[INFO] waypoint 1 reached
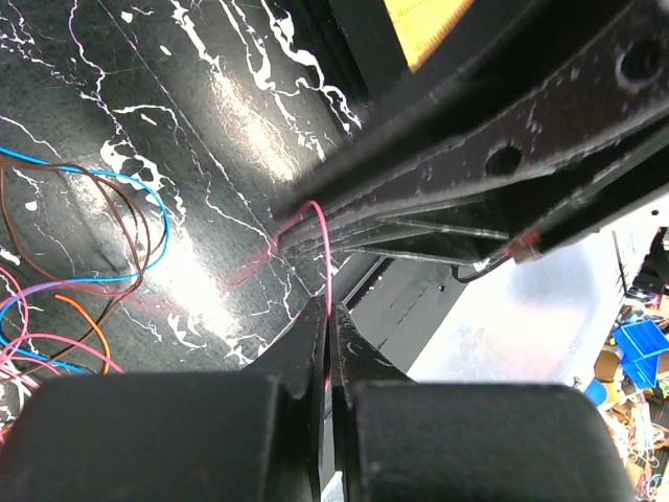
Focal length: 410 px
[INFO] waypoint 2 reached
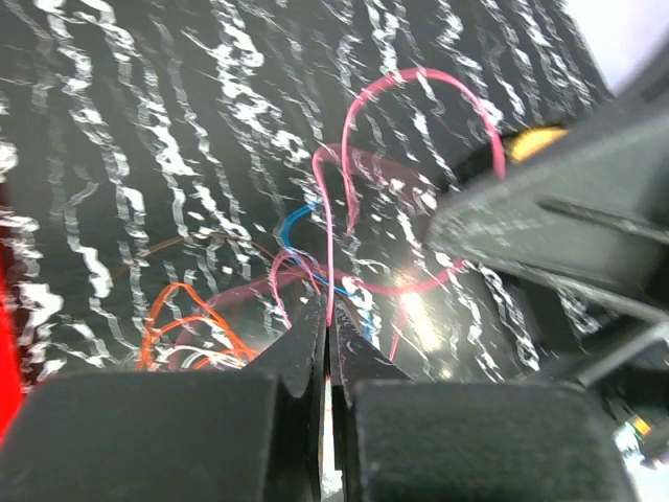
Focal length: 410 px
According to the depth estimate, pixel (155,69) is 460 millimeters from the camera.
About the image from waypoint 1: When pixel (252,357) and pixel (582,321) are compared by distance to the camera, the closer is pixel (252,357).
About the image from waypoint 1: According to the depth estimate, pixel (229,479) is 30 millimeters from the camera.
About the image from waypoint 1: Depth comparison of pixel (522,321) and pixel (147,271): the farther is pixel (522,321).
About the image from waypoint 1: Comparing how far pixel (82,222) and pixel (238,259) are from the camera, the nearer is pixel (82,222).
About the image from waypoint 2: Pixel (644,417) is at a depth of 33 millimeters.
